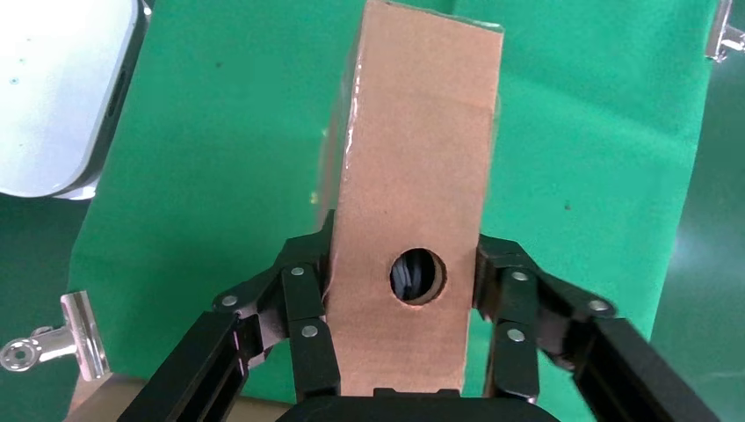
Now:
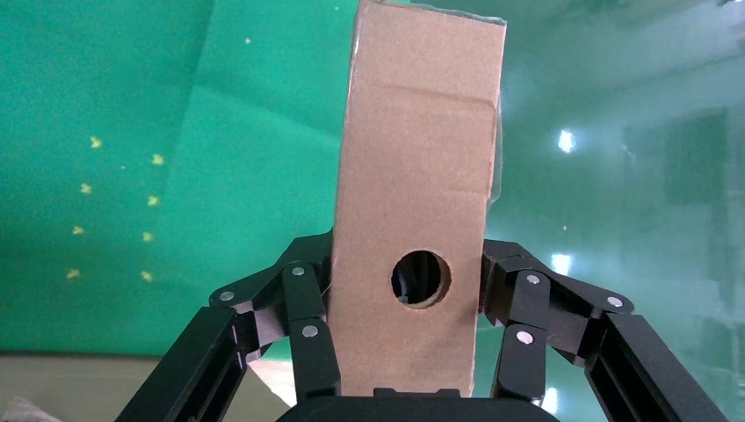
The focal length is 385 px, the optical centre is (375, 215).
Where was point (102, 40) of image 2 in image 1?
out of view
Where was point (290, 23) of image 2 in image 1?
out of view
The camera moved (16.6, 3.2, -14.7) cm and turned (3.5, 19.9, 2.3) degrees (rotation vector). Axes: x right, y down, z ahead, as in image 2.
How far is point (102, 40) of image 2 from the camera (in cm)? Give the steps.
In image 1: out of view, so can't triangulate
Depth by eye ≈ 51.2 cm
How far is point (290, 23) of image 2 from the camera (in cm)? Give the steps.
In image 1: out of view, so can't triangulate
Depth by eye ≈ 63.3 cm
